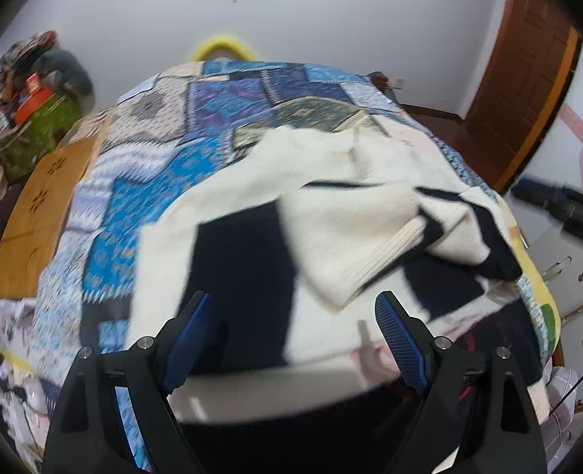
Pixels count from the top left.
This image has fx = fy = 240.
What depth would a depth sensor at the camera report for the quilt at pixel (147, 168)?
391 millimeters
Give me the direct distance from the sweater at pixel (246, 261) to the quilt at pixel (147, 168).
353 millimeters
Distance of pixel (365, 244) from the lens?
179 millimeters
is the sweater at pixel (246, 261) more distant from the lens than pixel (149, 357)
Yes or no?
yes
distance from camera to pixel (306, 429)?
101 millimeters
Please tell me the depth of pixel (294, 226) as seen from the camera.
196 millimeters
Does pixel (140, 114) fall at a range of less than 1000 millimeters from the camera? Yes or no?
yes
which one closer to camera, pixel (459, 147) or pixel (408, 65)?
pixel (408, 65)
